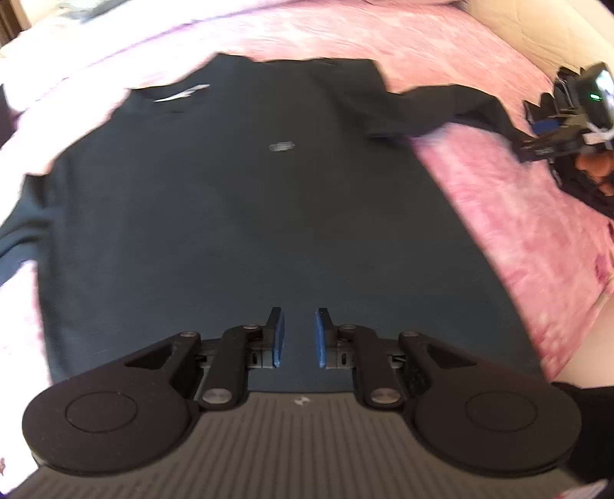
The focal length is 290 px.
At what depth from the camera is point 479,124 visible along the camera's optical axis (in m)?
0.352

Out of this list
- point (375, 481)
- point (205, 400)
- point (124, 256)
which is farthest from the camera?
point (124, 256)

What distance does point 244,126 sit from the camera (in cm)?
31.8

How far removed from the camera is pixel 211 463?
41mm

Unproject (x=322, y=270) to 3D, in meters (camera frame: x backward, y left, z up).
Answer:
(-0.262, -0.017, -0.015)

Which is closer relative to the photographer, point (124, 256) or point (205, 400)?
point (205, 400)

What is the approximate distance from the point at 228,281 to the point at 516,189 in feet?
1.280

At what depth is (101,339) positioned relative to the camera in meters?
0.227

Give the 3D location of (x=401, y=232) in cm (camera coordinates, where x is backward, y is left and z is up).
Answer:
(-27.8, -9.9, 2.2)

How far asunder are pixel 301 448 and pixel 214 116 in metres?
0.367

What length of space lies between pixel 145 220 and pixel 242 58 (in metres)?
0.292

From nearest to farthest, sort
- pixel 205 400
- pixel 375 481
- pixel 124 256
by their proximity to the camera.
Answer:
pixel 375 481 < pixel 205 400 < pixel 124 256

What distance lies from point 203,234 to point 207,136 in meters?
0.131

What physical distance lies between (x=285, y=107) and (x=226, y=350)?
32.8cm

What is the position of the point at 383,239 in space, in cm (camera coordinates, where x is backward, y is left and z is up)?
(-27.5, -7.8, 1.4)

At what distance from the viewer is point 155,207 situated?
27.8 cm

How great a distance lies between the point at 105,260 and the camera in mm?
256

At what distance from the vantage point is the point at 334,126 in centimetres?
32.4

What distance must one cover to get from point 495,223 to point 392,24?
0.508 m

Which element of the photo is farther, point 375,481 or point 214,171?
point 214,171

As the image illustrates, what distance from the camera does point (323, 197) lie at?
28.9 centimetres

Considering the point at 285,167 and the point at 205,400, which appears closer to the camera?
the point at 205,400

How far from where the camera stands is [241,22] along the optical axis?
0.444 meters
